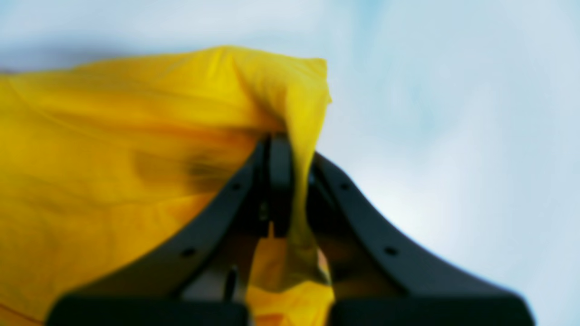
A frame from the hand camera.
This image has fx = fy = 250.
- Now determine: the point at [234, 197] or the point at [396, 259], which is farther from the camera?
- The point at [234, 197].
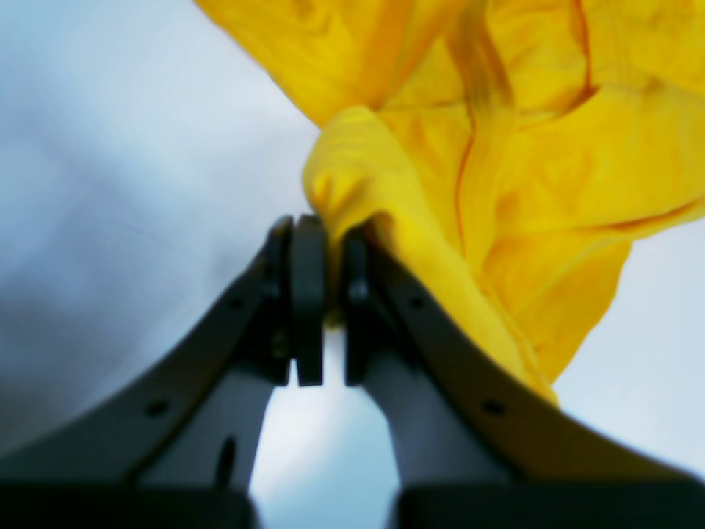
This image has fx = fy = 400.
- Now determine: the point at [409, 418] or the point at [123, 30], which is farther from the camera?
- The point at [123, 30].
